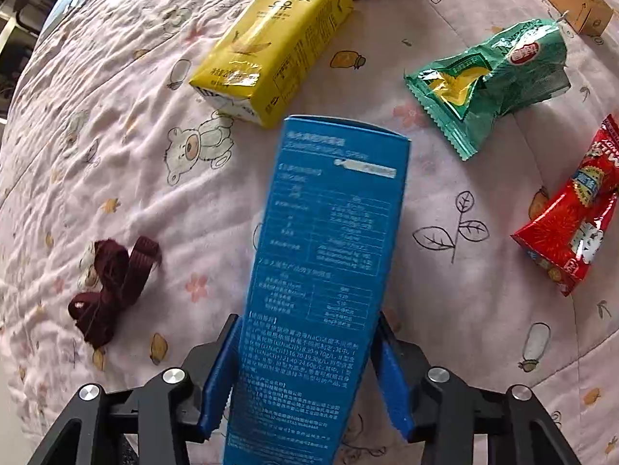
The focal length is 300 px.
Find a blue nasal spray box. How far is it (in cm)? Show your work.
Position in the image: (327, 239)
Endpoints: (246, 303), (374, 331)
Span in pixels = √((374 - 246)² + (331 - 303)²) = 131 px
Real span ≈ 4.4 cm
Depth = focal length × real span / span in pixels = 300 × 4.4 / 131 = 10.1 cm
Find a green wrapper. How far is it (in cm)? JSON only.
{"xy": [514, 69], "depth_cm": 9.5}
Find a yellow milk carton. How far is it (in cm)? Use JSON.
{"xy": [254, 69], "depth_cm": 13.2}
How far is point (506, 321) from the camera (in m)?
0.123
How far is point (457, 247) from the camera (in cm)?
13.2
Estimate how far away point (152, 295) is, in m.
0.178
